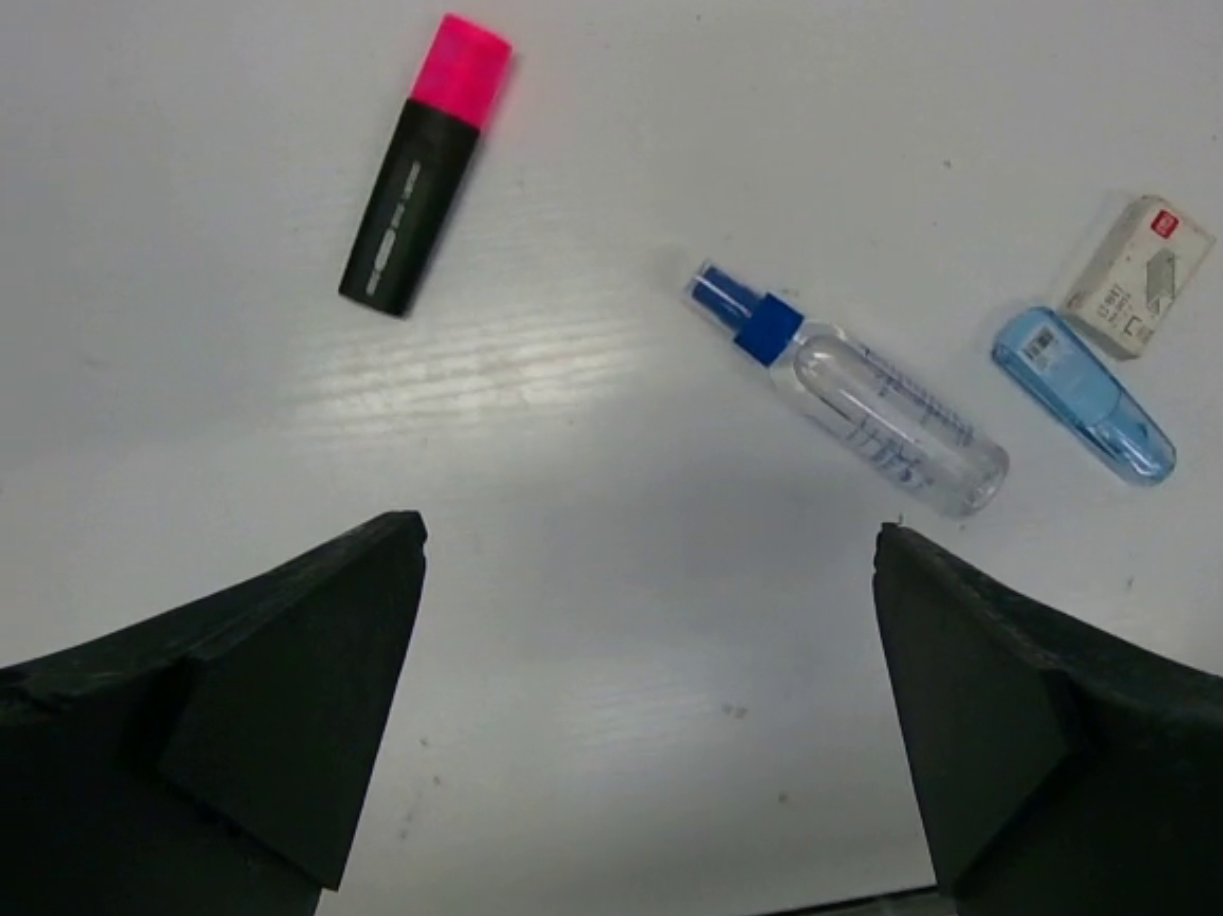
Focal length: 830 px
* **the pink-capped highlighter located at (445, 119) longest visible dimension:** 4.0 inches
* **object width the pink-capped highlighter located at (445, 119):** 1.0 inches
* **depth reading for the pink-capped highlighter located at (445, 119):** 11.0 inches
